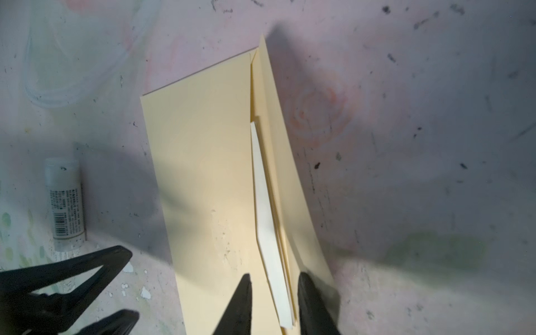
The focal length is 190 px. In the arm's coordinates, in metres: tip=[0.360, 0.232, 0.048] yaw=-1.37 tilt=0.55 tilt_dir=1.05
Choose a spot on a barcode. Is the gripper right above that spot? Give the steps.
Barcode: at (60, 225)
Where the gripper would land: (290, 254)
Error right in the image ≈ -0.256 m
Error up in the image ≈ -0.011 m (measured parallel to the ground, though from here the point appears above the landing spot)
Image right, in the arm's axes = (cos(yaw), sin(yaw)) = (cos(-1.37), sin(-1.37)) = (0.199, -0.980)
Image up, in the arm's axes = (-sin(yaw), cos(yaw)) = (0.980, 0.199)
Move = error right · image right + error up · image up = -0.256 · (0.199, -0.980) + (-0.011) · (0.980, 0.199) = (-0.062, 0.249) m
Target = tip + move = (0.360, 0.232) + (-0.062, 0.249) = (0.298, 0.481) m
Distance to move = √((-0.062)² + 0.249²) = 0.257 m
Lined up (within 0.02 m)? 0.257 ≥ 0.02, so no
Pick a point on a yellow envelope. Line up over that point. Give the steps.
Yellow envelope: at (200, 113)
Where the gripper would land: (290, 254)
Error right in the image ≈ -0.067 m
Error up in the image ≈ 0.087 m
Image right, in the arm's axes = (cos(yaw), sin(yaw)) = (cos(-1.37), sin(-1.37)) = (0.199, -0.980)
Image up, in the arm's axes = (-sin(yaw), cos(yaw)) = (0.980, 0.199)
Move = error right · image right + error up · image up = -0.067 · (0.199, -0.980) + 0.087 · (0.980, 0.199) = (0.072, 0.083) m
Target = tip + move = (0.360, 0.232) + (0.072, 0.083) = (0.432, 0.315) m
Distance to move = √(0.072² + 0.083²) = 0.110 m
Lined up before moving (within 0.02 m)? 0.110 ≥ 0.02, so no
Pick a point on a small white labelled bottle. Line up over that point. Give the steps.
Small white labelled bottle: at (62, 169)
Where the gripper would land: (290, 254)
Error right in the image ≈ -0.243 m
Error up in the image ≈ 0.045 m
Image right, in the arm's axes = (cos(yaw), sin(yaw)) = (cos(-1.37), sin(-1.37)) = (0.199, -0.980)
Image up, in the arm's axes = (-sin(yaw), cos(yaw)) = (0.980, 0.199)
Move = error right · image right + error up · image up = -0.243 · (0.199, -0.980) + 0.045 · (0.980, 0.199) = (-0.004, 0.247) m
Target = tip + move = (0.360, 0.232) + (-0.004, 0.247) = (0.356, 0.479) m
Distance to move = √((-0.004)² + 0.247²) = 0.247 m
Lined up before moving (within 0.02 m)? 0.247 ≥ 0.02, so no
